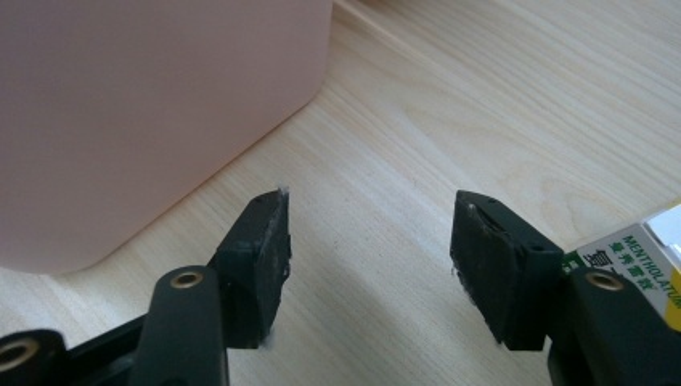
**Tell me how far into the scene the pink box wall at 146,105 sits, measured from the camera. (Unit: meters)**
Around 0.103 m

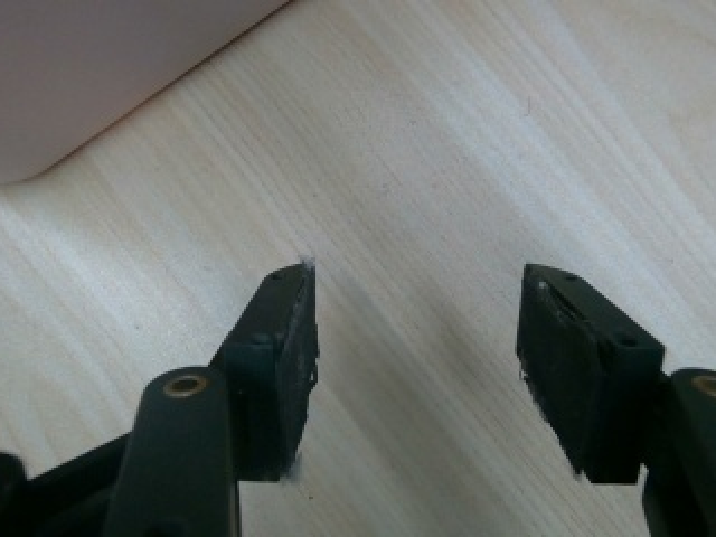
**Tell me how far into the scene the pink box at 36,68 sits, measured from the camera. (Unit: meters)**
Around 0.104 m

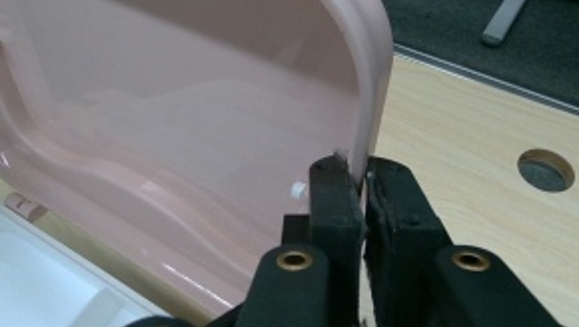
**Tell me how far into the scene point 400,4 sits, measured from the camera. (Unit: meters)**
Around 1.592 m

